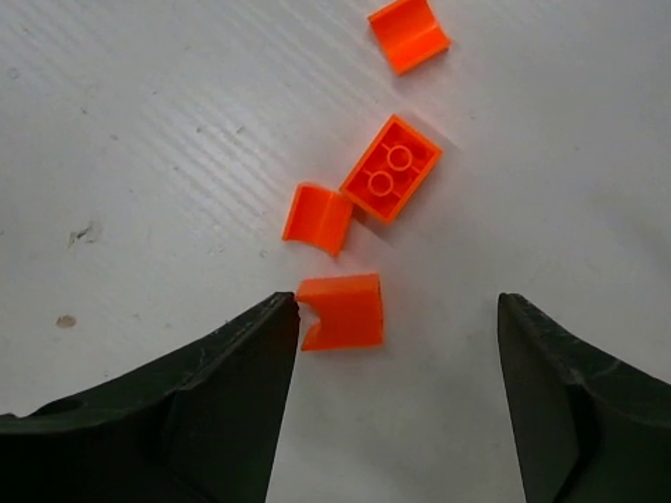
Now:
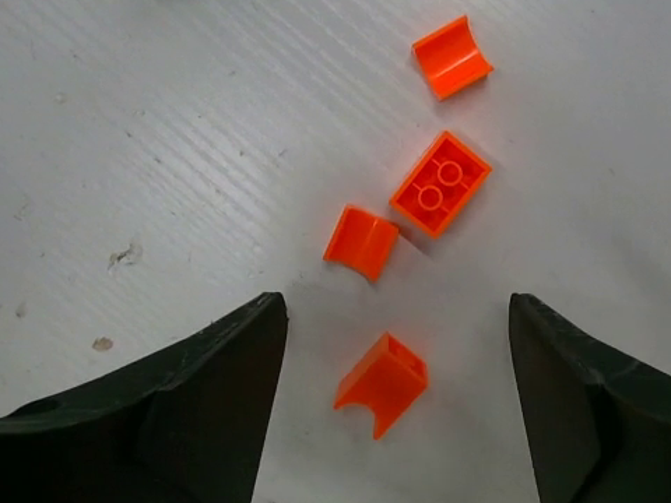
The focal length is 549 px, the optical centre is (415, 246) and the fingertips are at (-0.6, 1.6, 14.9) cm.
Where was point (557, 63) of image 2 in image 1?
[518, 36]
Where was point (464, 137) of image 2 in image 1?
[415, 119]
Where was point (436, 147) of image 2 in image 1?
[384, 131]
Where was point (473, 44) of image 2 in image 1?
[431, 16]
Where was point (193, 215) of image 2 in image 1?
[152, 193]
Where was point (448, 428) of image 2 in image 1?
[421, 406]
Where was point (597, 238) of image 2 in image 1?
[558, 219]
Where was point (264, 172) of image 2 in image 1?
[222, 149]
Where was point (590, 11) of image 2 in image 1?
out of view
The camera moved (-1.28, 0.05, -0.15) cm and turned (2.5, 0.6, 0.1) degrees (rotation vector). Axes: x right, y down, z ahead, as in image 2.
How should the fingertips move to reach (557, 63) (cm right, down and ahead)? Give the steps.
Match in image 1: (518, 36)
Lens distortion: small
With the camera's turn undone = (518, 36) rotated by (-2.5, -0.6, -0.1) degrees = (510, 63)
Shift in x = 510 - 557 = -47 px
Pixels from centre = 510 - 415 = 95 px
Depth = (focal length × move right - pixels from centre × move ahead) / shift = (549 × (-1.28) - 95 × (-0.15)) / (-47) = (-702.72 - (-14.25)) / (-47) = -688.47 / (-47) = 14.6 cm
Right of the camera = (x - centre x) × depth / focal length = (557 - 415) × 14.6 / 549 = 3.8 cm
Down from the camera = (y - centre y) × depth / focal length = (63 - 246) × 14.6 / 549 = -4.9 cm
From the fingertips = (right, down, depth) - fingertips = (3.8, -4.9, 14.6) - (-0.6, 1.6, 14.9) = (4.4, -6.5, -0.3) cm
Would the fingertips close on that exact spot? no
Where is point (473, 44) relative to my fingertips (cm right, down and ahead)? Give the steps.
Match in image 1: (431, 16)
Lens distortion: small
With the camera's turn undone = (431, 16) rotated by (-2.5, -0.6, -0.1) degrees = (425, 44)
Shift in x = 425 - 473 = -48 px
Pixels from centre = 425 - 415 = 10 px
Depth = (focal length × move right - pixels from centre × move ahead) / shift = (549 × (-1.28) - 10 × (-0.15)) / (-48) = (-702.72 - (-1.5)) / (-48) = -701.22 / (-48) = 14.6 cm
Right of the camera = (x - centre x) × depth / focal length = (473 - 415) × 14.6 / 549 = 1.5 cm
Down from the camera = (y - centre y) × depth / focal length = (44 - 246) × 14.6 / 549 = -5.4 cm
From the fingertips = (right, down, depth) - fingertips = (1.5, -5.4, 14.6) - (-0.6, 1.6, 14.9) = (2.1, -7.0, -0.3) cm
Would the fingertips close on that exact spot? no
